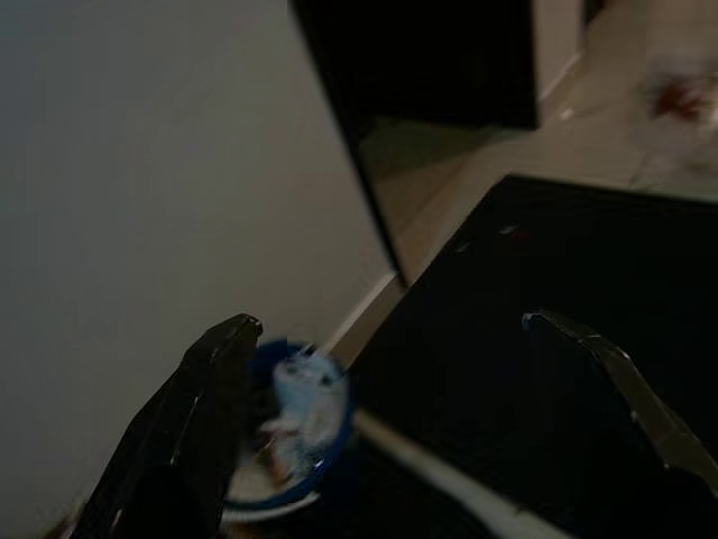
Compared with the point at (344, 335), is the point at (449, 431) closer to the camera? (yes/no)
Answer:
yes
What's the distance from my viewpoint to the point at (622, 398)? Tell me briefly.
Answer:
The camera sees the point at (622, 398) at a depth of 77 mm.
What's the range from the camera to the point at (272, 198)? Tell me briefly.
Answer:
From the lens, the point at (272, 198) is about 836 mm away.
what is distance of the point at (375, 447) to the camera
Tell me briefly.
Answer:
Seen from the camera, the point at (375, 447) lies at a depth of 934 mm.
